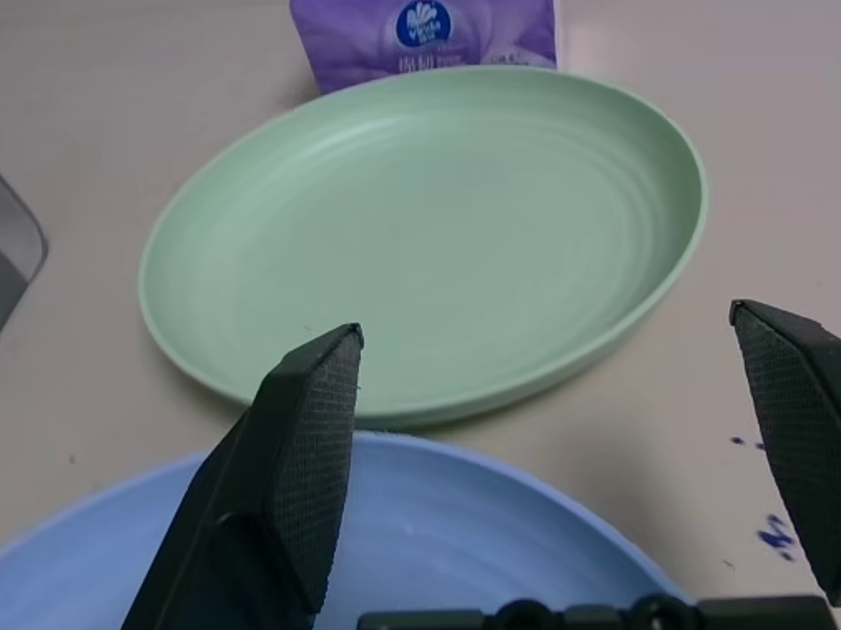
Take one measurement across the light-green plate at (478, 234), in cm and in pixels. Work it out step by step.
Physical span ≈ 17.7 cm
Endpoints: (145, 318), (703, 178)
Apparent span = sqrt((703 - 145)^2 + (318 - 178)^2) = 575 px
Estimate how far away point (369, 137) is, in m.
0.277
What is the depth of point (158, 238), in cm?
22.2
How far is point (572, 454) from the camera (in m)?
0.165
